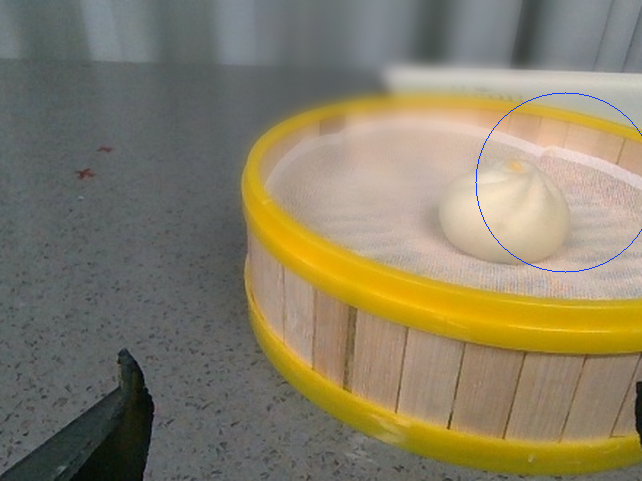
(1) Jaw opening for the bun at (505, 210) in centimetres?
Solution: 6 cm
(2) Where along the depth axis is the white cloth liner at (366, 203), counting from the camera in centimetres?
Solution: 30 cm
